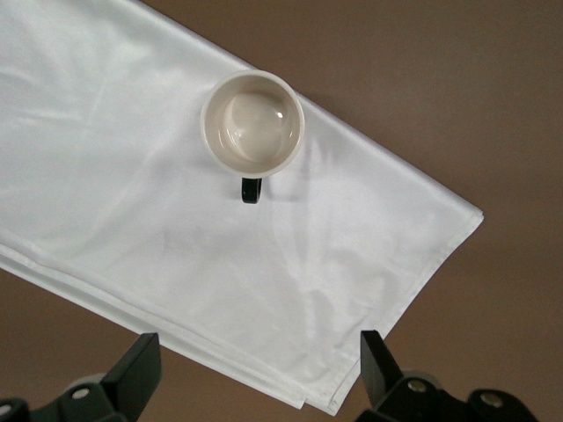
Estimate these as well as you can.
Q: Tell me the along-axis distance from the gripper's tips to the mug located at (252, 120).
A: Estimated 240 millimeters.
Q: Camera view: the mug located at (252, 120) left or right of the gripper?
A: Should be left.
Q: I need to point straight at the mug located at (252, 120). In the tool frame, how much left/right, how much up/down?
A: Go 22 millimeters to the left and 137 millimeters up.
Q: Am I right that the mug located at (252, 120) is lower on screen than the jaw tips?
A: No.
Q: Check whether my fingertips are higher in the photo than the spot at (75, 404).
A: Yes.
